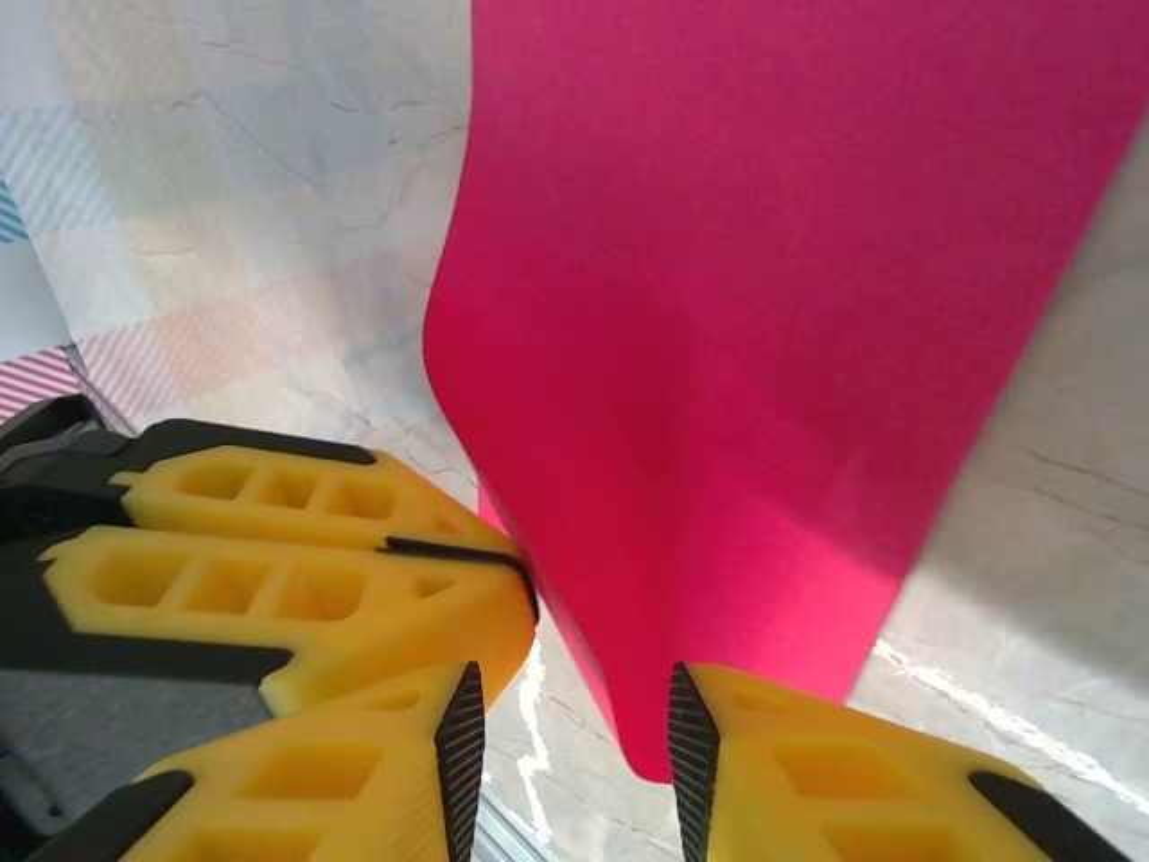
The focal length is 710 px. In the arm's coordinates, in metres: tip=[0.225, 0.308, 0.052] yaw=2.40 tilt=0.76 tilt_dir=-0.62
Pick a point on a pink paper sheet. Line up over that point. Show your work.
Pink paper sheet: pixel (763, 237)
Where the gripper would land: (743, 549)
Error right in the image ≈ -0.004 m
Error up in the image ≈ 0.052 m
Image right, in the arm's axes = (cos(yaw), sin(yaw)) = (cos(2.40), sin(2.40)) = (-0.737, 0.675)
Image up, in the arm's axes = (-sin(yaw), cos(yaw)) = (-0.675, -0.737)
Move = error right * image right + error up * image up = -0.004 * (-0.737, 0.675) + 0.052 * (-0.675, -0.737) = (-0.032, -0.041) m
Target = tip + move = (0.225, 0.308) + (-0.032, -0.041) = (0.193, 0.267) m
Length of the move = sqrt((-0.032)^2 + (-0.041)^2) = 0.052 m
Already lined up (within 0.02 m)? 0.052 >= 0.02, so no
